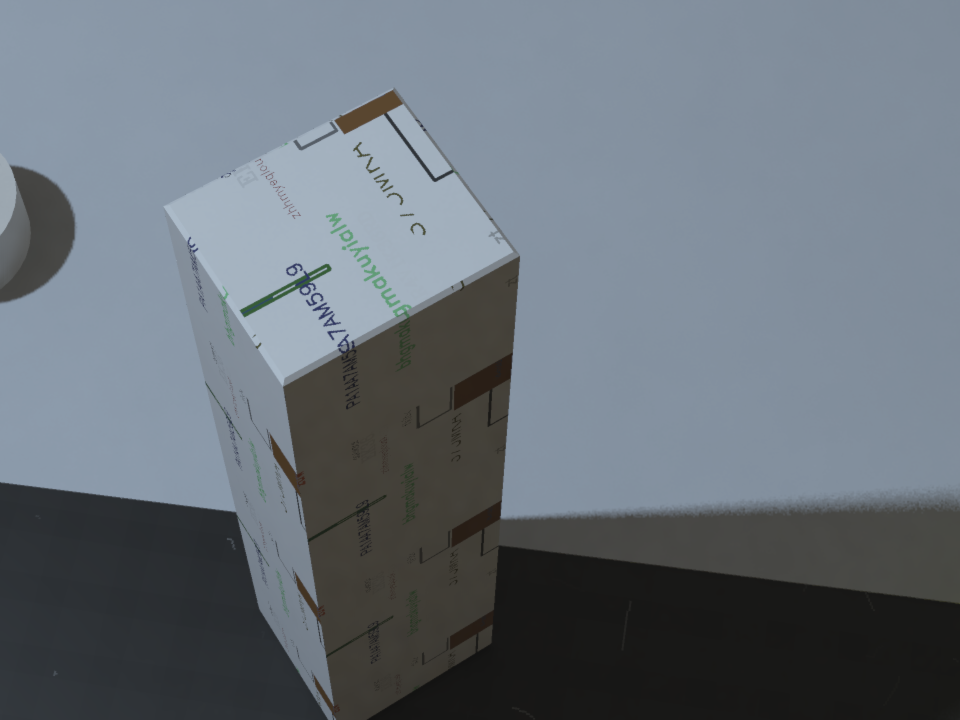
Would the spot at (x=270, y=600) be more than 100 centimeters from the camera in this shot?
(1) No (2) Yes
1
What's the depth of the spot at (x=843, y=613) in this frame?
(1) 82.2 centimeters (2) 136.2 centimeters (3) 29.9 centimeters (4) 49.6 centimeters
4
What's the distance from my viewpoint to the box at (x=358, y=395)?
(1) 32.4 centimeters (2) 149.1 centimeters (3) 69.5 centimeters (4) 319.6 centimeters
1
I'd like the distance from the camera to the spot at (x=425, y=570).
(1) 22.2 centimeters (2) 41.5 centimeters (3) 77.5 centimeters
2
